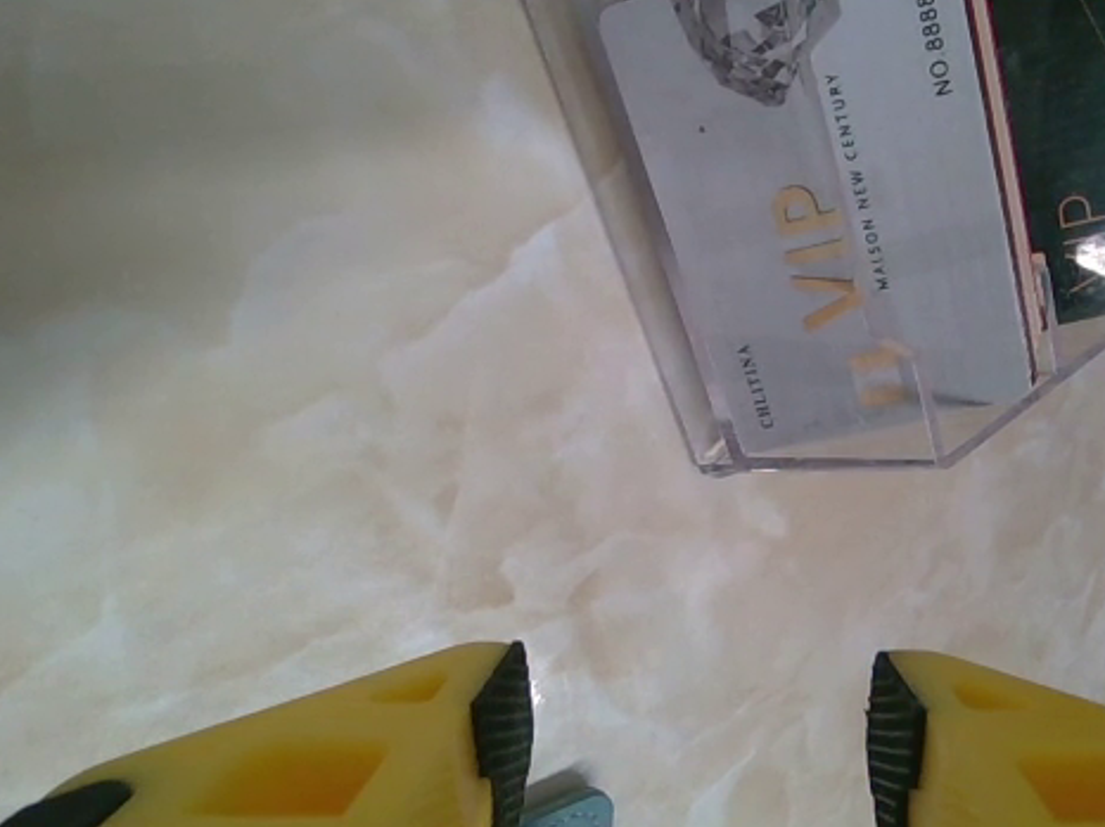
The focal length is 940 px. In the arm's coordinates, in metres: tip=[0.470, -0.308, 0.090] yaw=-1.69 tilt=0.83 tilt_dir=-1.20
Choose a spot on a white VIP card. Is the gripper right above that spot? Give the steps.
White VIP card: at (833, 219)
Going straight down, the gripper lands at: (386, 539)
Gap right in the picture ≈ 0.060 m
Gap up in the picture ≈ 0.049 m
Picture right, in the arm's axes = (cos(yaw), sin(yaw)) = (cos(-1.69), sin(-1.69)) = (-0.119, -0.993)
Picture up, in the arm's axes = (-sin(yaw), cos(yaw)) = (0.993, -0.119)
Move = gap right * picture right + gap up * picture up = 0.060 * (-0.119, -0.993) + 0.049 * (0.993, -0.119) = (0.042, -0.065) m
New position = tip + move = (0.470, -0.308) + (0.042, -0.065) = (0.512, -0.373) m
Distance to move = sqrt(0.042^2 + (-0.065)^2) = 0.077 m
Lined up (within 0.02 m)? 0.077 >= 0.02, so no
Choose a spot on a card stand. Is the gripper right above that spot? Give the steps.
Card stand: at (800, 361)
Going straight down, the gripper lands at: (386, 539)
Gap right in the picture ≈ 0.065 m
Gap up in the picture ≈ 0.025 m
Picture right, in the arm's axes = (cos(yaw), sin(yaw)) = (cos(-1.69), sin(-1.69)) = (-0.119, -0.993)
Picture up, in the arm's axes = (-sin(yaw), cos(yaw)) = (0.993, -0.119)
Move = gap right * picture right + gap up * picture up = 0.065 * (-0.119, -0.993) + 0.025 * (0.993, -0.119) = (0.017, -0.068) m
New position = tip + move = (0.470, -0.308) + (0.017, -0.068) = (0.487, -0.376) m
Distance to move = sqrt(0.017^2 + (-0.068)^2) = 0.070 m
Lined up (within 0.02 m)? 0.070 >= 0.02, so no
